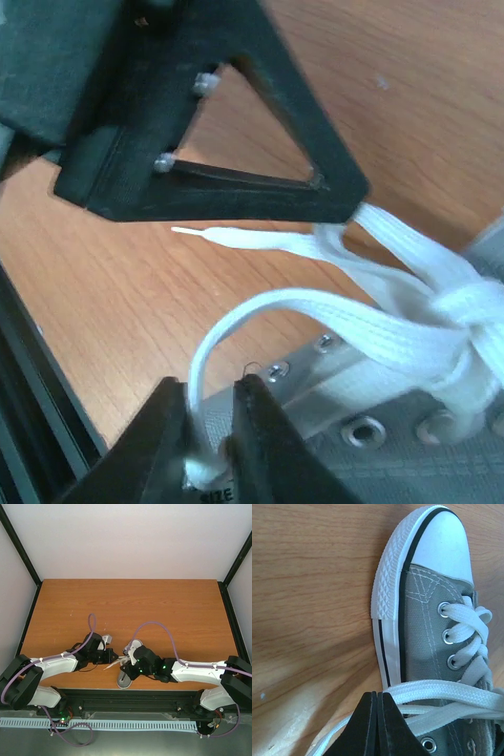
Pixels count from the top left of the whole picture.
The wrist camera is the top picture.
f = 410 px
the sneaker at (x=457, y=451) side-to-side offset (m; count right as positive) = +0.056
